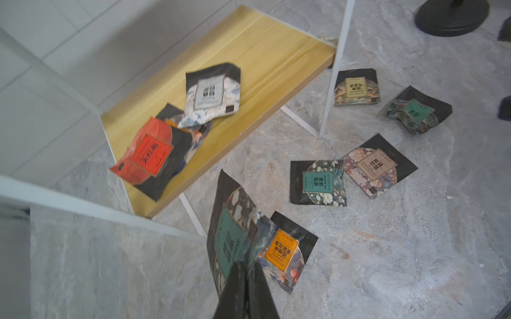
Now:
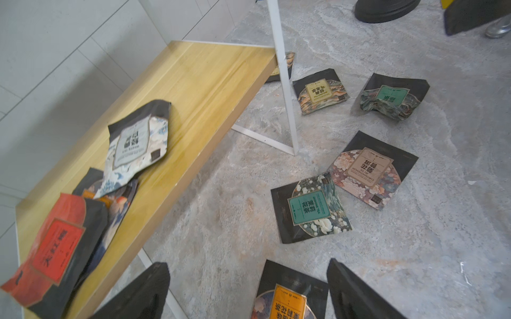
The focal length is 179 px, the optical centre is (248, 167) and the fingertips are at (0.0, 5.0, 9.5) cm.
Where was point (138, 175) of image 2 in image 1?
[212, 120]
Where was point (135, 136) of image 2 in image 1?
[212, 89]
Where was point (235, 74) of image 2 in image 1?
[297, 60]
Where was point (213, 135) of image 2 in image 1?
[272, 107]
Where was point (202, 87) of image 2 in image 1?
[268, 62]
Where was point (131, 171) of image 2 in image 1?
[208, 115]
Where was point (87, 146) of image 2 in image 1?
[161, 84]
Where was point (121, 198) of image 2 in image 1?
[197, 132]
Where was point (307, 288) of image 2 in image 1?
[301, 236]
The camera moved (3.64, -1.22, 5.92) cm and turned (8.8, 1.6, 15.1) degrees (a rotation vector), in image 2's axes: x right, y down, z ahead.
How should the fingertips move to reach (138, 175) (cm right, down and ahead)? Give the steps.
Match in image 1: (212, 120)
Lens distortion: small
Without the rotation = (212, 120) rotated by (-8.8, -1.6, -15.1) degrees = (200, 159)
Disparity in x = 200 - 138 = 62 px
Pixels from centre = 200 - 248 = -48 px
Depth = (focal length * move right - pixels from centre * move ahead) / disparity = (179 * 3.64 - (-48) * 5.92) / 62 = (651.56 - (-284.16)) / 62 = 935.72 / 62 = 15.1 cm
Right of the camera = (x - centre x) * depth / focal length = (138 - 248) * 15.1 / 179 = -9.3 cm
Down from the camera = (y - centre y) * depth / focal length = (175 - 167) * 15.1 / 179 = 0.7 cm
Offset = (right, down, depth) - fingertips = (-9.3, 0.7, 15.1) - (0.0, 5.0, 9.5) = (-9.3, -4.3, 5.6) cm
Is that point where the fingertips would close? no
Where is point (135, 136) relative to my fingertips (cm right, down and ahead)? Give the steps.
Match in image 1: (212, 89)
Lens distortion: small
Without the rotation = (212, 89) rotated by (-8.8, -1.6, -15.1) degrees = (194, 131)
Disparity in x = 194 - 135 = 59 px
Pixels from centre = 194 - 248 = -54 px
Depth = (focal length * move right - pixels from centre * move ahead) / disparity = (179 * 3.64 - (-54) * 5.92) / 59 = (651.56 - (-319.68)) / 59 = 971.24 / 59 = 16.5 cm
Right of the camera: about -10.4 cm
Down from the camera: about -2.7 cm
Offset = (right, down, depth) - fingertips = (-10.4, -2.7, 16.5) - (0.0, 5.0, 9.5) = (-10.4, -7.7, 7.0) cm
Is that point where the fingertips would close? no
